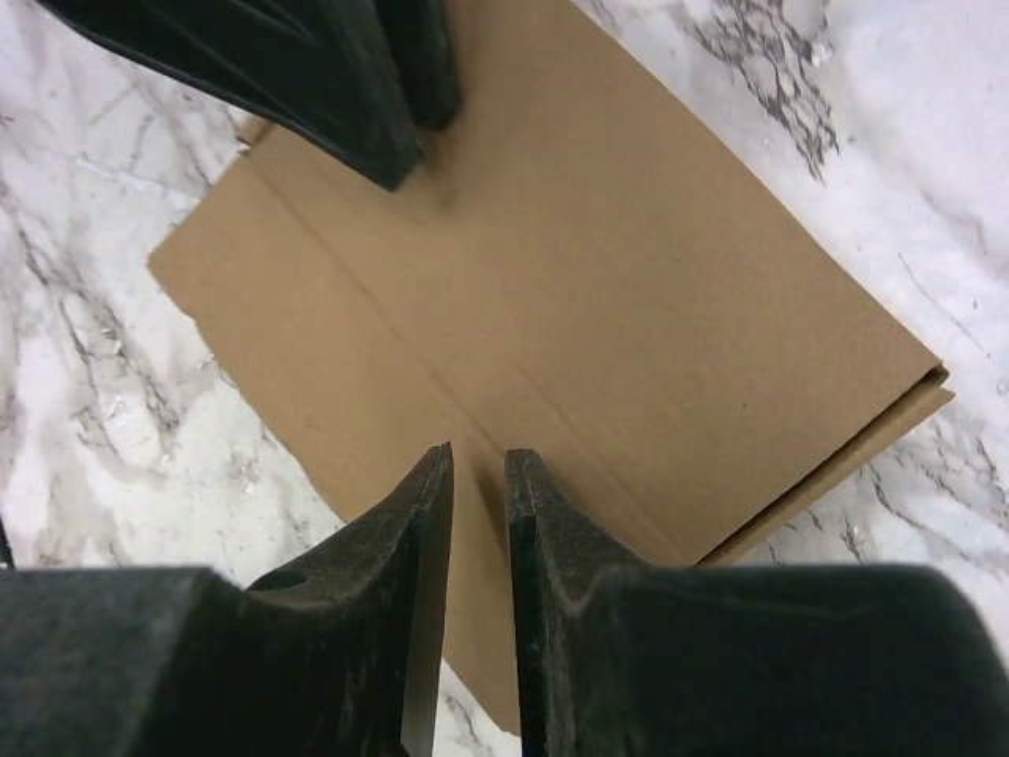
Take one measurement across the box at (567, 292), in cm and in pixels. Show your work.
Real size ≈ 13.9 cm
Endpoints: (317, 485), (738, 162)
Size in the image = sqrt((738 - 317)^2 + (485 - 162)^2) = 531 px
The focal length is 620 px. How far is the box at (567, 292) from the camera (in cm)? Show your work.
Depth = focal length * real size / size in the image = 620 * 13.9 / 531 = 16.2 cm
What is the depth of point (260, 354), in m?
0.182
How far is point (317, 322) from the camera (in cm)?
17.7
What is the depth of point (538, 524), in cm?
9.5
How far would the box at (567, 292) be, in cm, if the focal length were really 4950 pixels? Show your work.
Depth = focal length * real size / size in the image = 4950 * 13.9 / 531 = 129.6 cm
